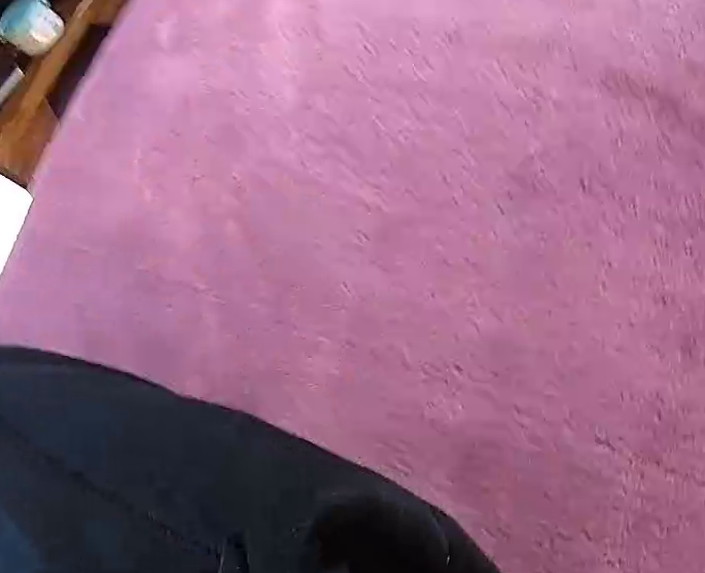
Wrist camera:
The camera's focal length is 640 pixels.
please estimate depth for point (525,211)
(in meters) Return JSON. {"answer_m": 0.162}
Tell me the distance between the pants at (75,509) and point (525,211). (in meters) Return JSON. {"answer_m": 0.146}
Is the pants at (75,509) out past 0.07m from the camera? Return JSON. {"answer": true}
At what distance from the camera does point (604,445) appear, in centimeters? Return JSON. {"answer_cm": 12.8}
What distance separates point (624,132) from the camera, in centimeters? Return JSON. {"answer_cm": 15.7}
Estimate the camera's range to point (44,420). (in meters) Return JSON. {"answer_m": 0.173}
